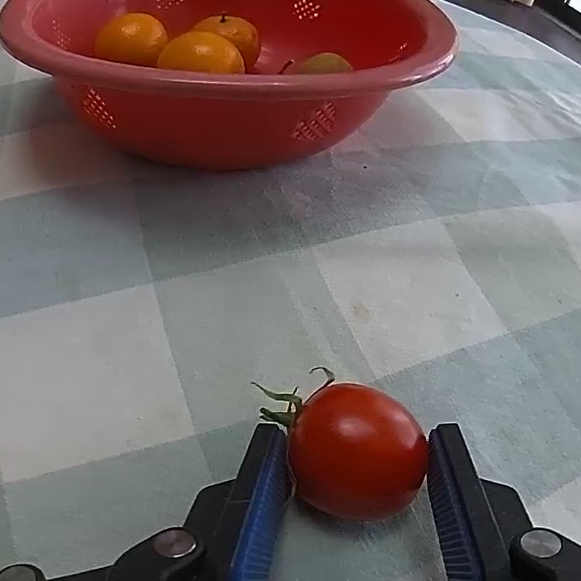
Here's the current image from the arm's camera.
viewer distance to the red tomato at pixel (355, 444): 107 mm
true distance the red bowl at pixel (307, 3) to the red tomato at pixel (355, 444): 252 mm
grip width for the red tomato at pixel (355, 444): 29 mm
